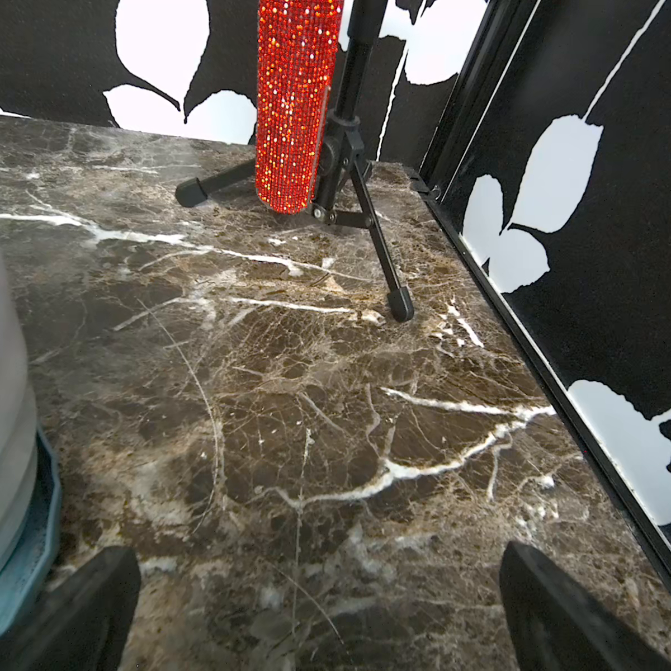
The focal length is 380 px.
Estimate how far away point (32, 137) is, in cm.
30.1
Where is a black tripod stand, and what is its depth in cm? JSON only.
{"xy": [343, 164], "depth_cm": 25.9}
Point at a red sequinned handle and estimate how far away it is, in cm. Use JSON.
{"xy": [298, 24], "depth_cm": 16.4}
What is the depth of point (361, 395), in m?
0.218
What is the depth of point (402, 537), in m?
0.174
